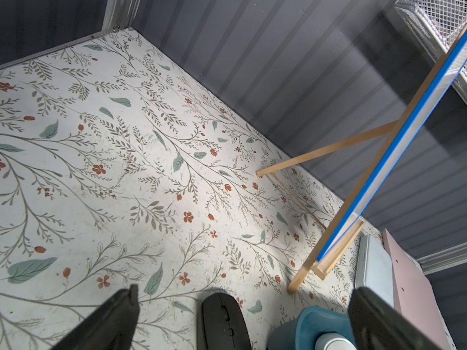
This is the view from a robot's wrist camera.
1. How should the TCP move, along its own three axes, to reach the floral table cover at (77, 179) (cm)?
It's 19.0 cm left, 3.8 cm down and 16.8 cm forward.
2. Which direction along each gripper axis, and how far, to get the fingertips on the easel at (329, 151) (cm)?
In the end effector's frame, the offset from the fingertips to the easel at (329, 151) is 15.5 cm right, 5.8 cm down and 30.1 cm forward.
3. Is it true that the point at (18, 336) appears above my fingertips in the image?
No.
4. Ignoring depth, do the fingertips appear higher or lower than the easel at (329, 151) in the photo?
The fingertips are lower in the photo.
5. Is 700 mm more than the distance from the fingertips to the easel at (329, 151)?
Yes
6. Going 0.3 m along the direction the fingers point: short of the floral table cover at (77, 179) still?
No
